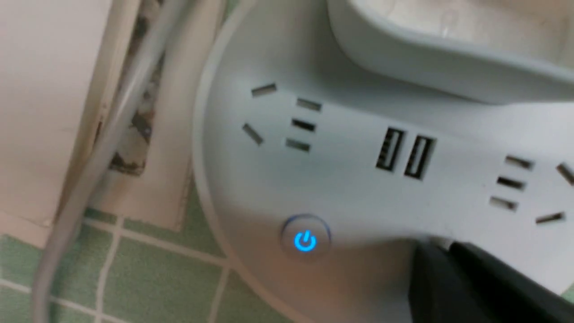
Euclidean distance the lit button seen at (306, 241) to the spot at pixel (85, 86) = 8.1 cm
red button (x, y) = not visible
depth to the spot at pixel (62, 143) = 12.4 cm
